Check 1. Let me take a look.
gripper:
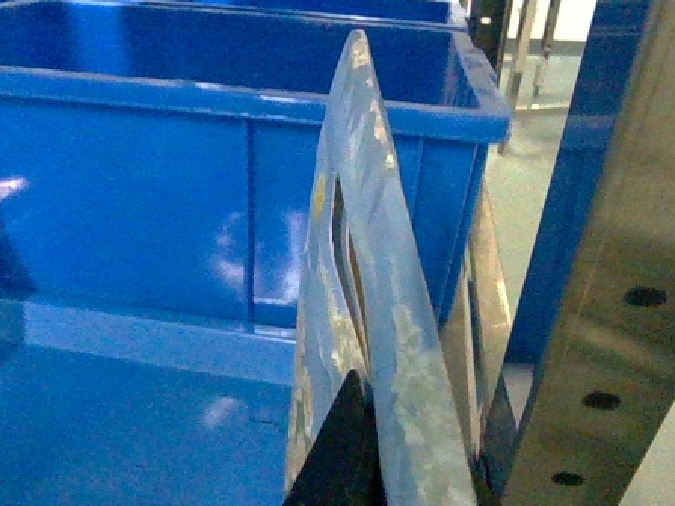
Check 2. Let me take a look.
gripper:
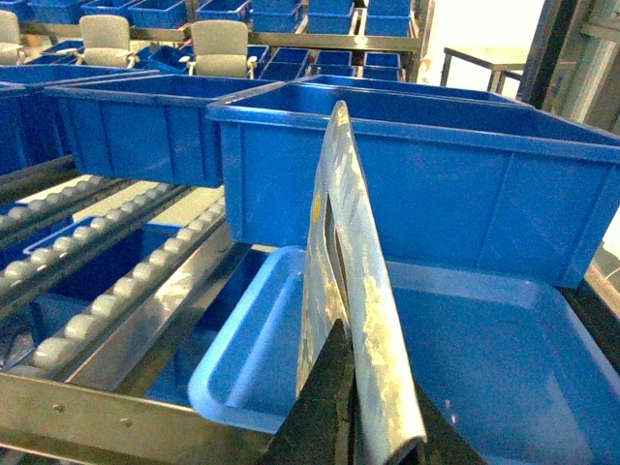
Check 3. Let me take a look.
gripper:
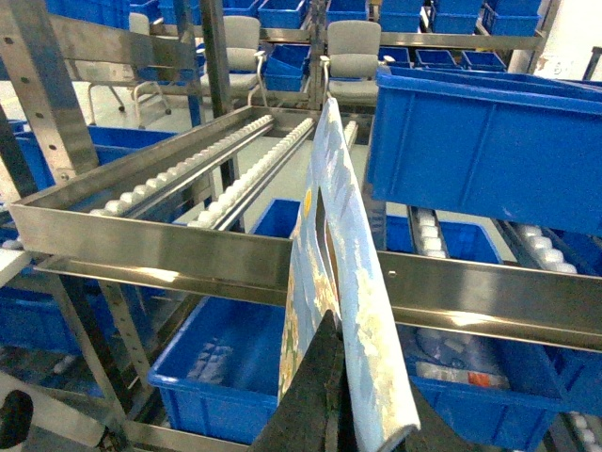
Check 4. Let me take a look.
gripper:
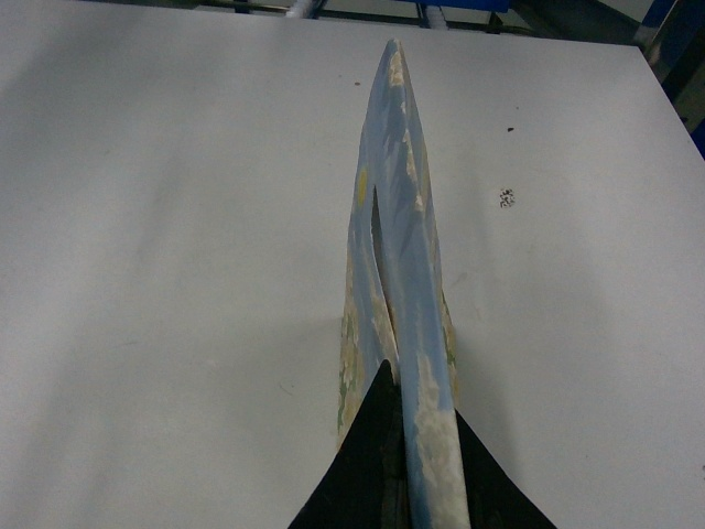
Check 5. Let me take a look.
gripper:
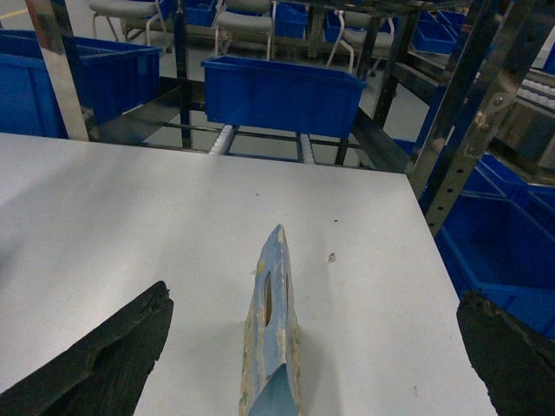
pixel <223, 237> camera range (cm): 47
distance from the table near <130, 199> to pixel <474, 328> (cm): 51
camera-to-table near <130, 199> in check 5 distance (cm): 51
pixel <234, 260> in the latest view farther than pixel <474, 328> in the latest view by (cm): 35
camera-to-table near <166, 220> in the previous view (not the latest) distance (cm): 26
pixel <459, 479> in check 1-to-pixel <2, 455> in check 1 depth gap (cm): 26
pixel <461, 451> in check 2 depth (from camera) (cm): 6
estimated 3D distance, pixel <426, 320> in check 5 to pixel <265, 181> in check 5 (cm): 32
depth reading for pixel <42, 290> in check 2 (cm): 51
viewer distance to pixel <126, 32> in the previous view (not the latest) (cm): 39
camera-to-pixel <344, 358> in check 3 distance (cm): 8
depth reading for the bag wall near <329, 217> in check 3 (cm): 11
